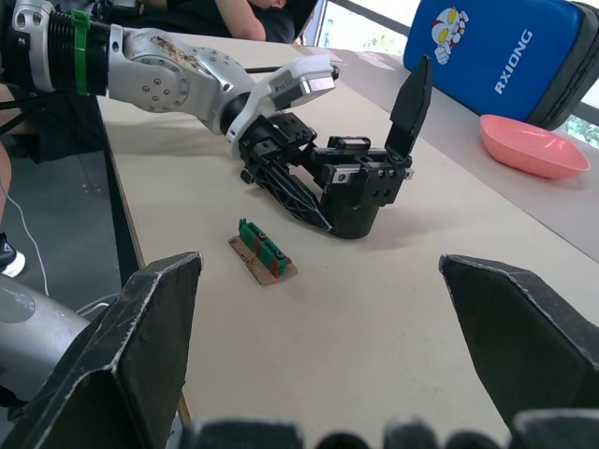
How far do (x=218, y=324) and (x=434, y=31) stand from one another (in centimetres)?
75.5

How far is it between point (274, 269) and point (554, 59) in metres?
0.567

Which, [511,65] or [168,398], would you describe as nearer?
[168,398]

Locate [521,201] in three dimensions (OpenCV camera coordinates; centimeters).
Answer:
(26.0, -2.3, 42.9)

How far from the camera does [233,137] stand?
12.35 inches

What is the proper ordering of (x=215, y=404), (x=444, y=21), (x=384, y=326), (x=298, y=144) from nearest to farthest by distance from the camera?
(x=215, y=404) < (x=384, y=326) < (x=298, y=144) < (x=444, y=21)

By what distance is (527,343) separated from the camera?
70 mm

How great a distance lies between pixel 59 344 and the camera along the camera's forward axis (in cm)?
36.7

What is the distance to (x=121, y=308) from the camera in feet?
0.220

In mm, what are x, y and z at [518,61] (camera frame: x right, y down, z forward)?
(354, -261, 593)

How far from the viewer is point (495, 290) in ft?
0.259

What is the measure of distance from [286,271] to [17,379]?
0.306 meters

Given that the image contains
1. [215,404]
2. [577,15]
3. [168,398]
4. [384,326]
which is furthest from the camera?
[577,15]

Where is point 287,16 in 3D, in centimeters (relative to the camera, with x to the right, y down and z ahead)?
(-4.1, -66.8, 119.3)

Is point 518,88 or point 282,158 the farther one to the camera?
point 518,88

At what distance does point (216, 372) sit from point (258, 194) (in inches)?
6.56

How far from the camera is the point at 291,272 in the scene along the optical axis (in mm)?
255

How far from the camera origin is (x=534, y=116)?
0.591 meters

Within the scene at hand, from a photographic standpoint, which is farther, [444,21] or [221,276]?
[444,21]

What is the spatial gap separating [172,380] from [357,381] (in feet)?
0.479

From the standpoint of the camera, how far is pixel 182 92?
1.028 ft

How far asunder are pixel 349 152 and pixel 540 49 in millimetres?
484

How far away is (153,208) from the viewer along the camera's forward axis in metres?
0.281
